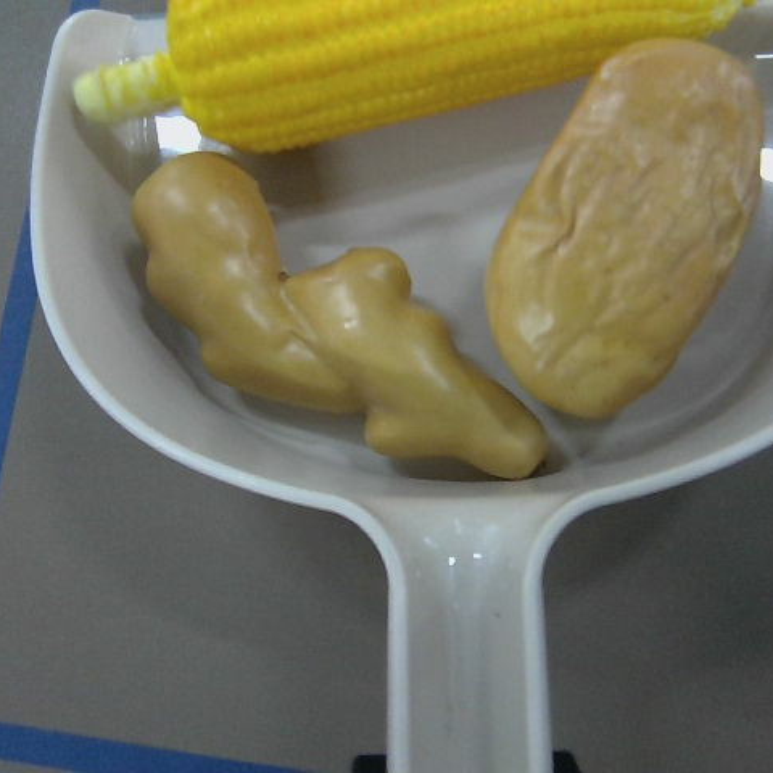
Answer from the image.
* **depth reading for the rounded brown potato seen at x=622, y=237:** 16.0cm
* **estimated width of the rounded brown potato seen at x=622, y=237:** 4.7cm
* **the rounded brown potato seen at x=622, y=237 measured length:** 8.6cm
